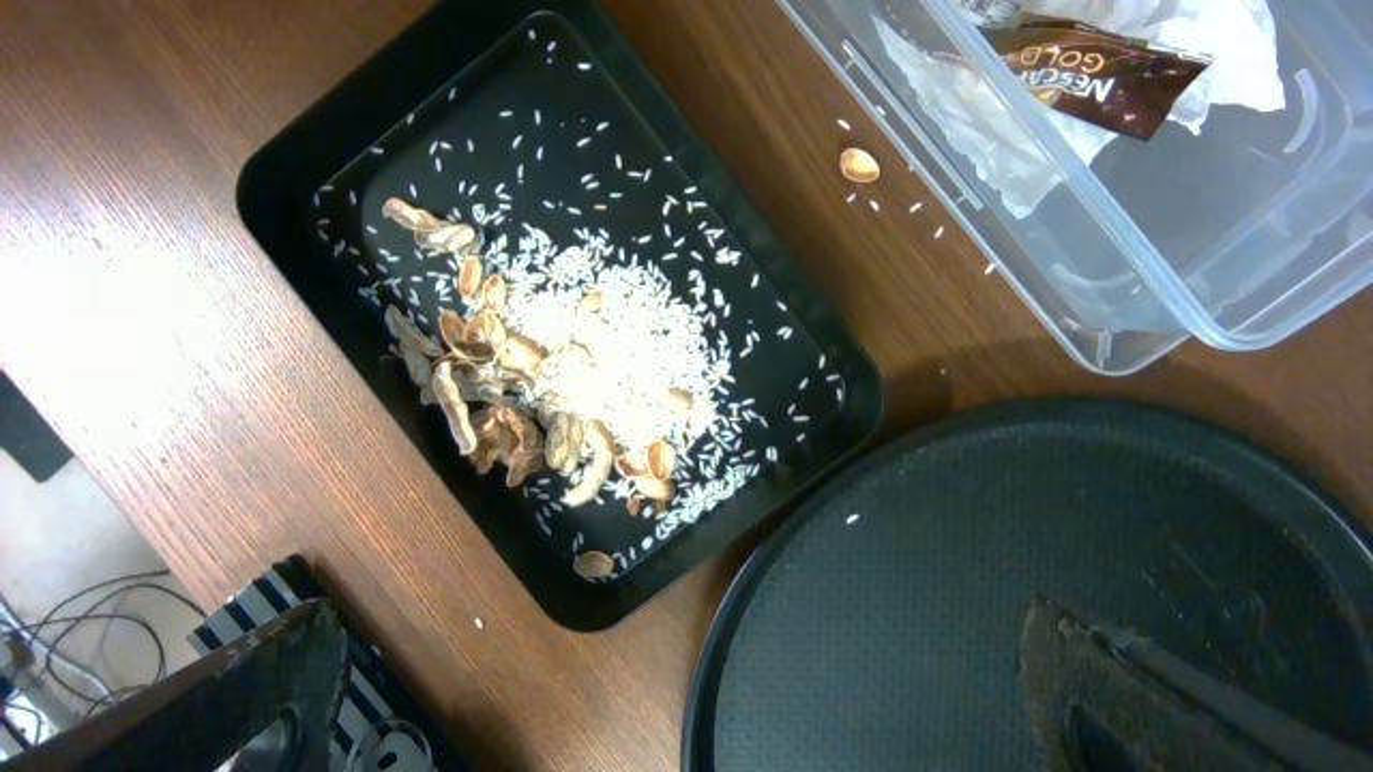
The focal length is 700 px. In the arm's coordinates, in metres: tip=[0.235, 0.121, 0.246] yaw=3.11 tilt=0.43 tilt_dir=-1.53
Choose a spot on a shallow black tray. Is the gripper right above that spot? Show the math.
Shallow black tray: pixel (303, 151)
Going straight down, the gripper lands at: (702, 440)
Error right in the picture ≈ -0.190 m
Error up in the picture ≈ 0.138 m
Picture right, in the arm's axes = (cos(yaw), sin(yaw)) = (cos(3.11), sin(3.11)) = (-1.000, 0.032)
Picture up, in the arm's axes = (-sin(yaw), cos(yaw)) = (-0.032, -1.000)
Move = error right × picture right + error up × picture up = -0.190 × (-1.000, 0.032) + 0.138 × (-0.032, -1.000) = (0.186, -0.144) m
New position = tip + move = (0.235, 0.121) + (0.186, -0.144) = (0.421, -0.023) m
Length of the move = √(0.186² + (-0.144)²) = 0.235 m
Lined up (within 0.02 m)? 0.235 ≥ 0.02, so no
